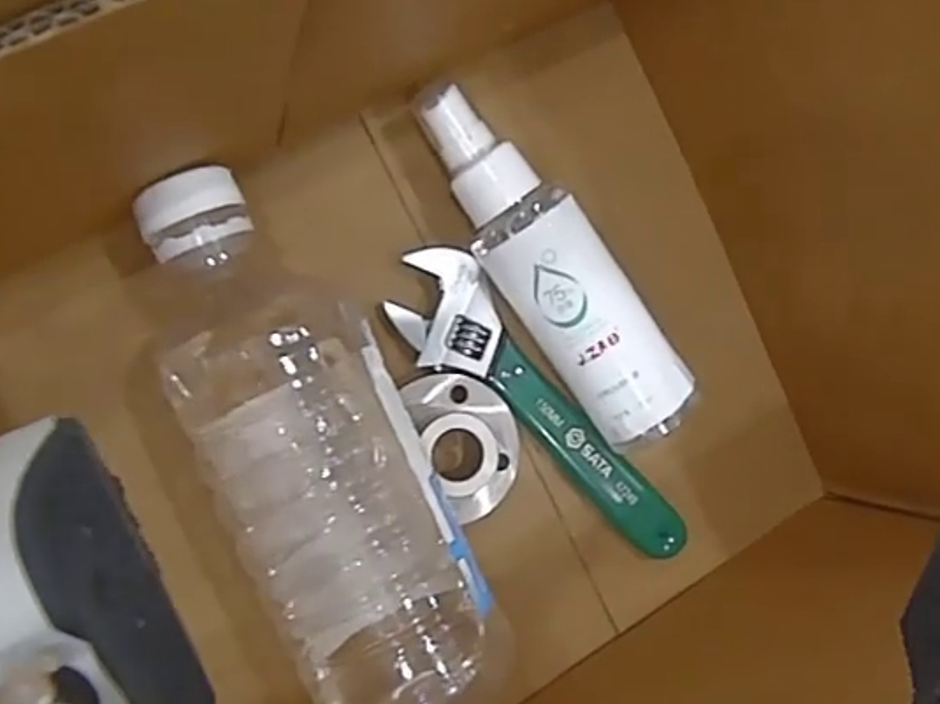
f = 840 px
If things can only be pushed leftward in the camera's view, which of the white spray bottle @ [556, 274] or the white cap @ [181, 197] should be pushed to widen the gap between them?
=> the white cap
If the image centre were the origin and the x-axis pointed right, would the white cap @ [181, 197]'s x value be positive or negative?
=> negative
